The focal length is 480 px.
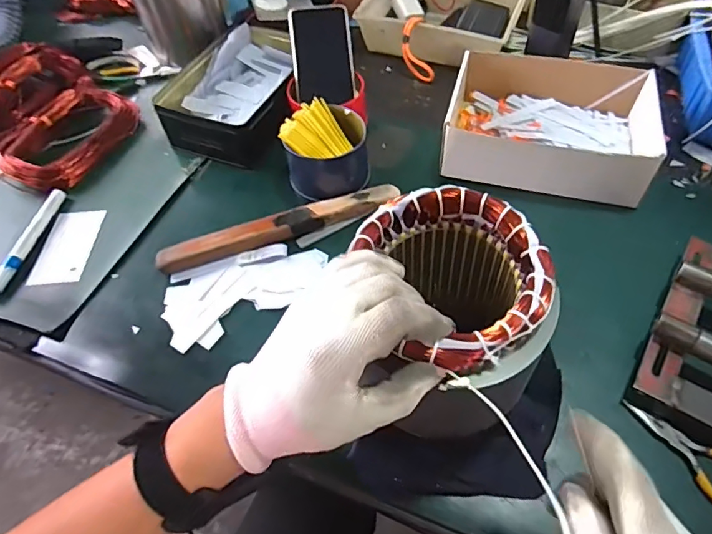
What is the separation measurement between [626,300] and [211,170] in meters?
0.53

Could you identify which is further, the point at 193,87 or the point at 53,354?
the point at 193,87

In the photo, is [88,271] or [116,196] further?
[116,196]

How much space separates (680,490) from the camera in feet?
1.27

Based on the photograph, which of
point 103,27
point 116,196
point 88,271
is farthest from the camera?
point 103,27

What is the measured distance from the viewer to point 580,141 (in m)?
0.61

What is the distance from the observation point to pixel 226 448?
0.30 m

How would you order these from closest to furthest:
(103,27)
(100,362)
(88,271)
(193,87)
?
(100,362)
(88,271)
(193,87)
(103,27)

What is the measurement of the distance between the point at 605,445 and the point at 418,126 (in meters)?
0.52

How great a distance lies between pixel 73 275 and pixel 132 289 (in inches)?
3.09

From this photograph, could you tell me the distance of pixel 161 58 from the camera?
78.8cm

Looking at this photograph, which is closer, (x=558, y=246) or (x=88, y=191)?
(x=558, y=246)

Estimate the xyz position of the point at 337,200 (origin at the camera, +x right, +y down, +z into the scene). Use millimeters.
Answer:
(-21, -80, 576)

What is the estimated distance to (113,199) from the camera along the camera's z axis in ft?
2.05

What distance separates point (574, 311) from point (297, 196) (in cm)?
35.2

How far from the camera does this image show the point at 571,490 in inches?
10.36

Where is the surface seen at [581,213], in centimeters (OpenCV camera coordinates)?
(27.6, -6.6, 57.2)

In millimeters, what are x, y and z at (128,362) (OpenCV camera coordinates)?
(-224, 93, 497)

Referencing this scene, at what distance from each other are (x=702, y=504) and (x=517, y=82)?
53.5 centimetres

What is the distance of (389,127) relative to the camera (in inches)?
26.76

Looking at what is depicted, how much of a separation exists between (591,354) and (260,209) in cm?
41.6

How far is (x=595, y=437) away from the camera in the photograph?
0.841 feet

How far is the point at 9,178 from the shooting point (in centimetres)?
66.4
